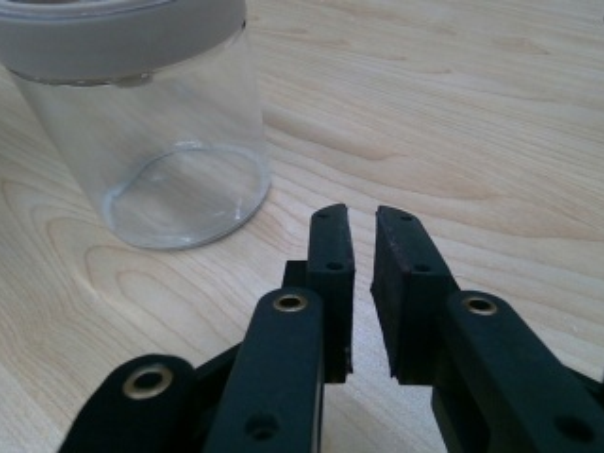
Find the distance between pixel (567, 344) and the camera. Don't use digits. five inches
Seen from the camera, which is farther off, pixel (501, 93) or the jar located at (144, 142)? pixel (501, 93)
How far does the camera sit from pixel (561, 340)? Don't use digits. five inches
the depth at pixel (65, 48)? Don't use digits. four inches
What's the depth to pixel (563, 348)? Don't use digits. five inches
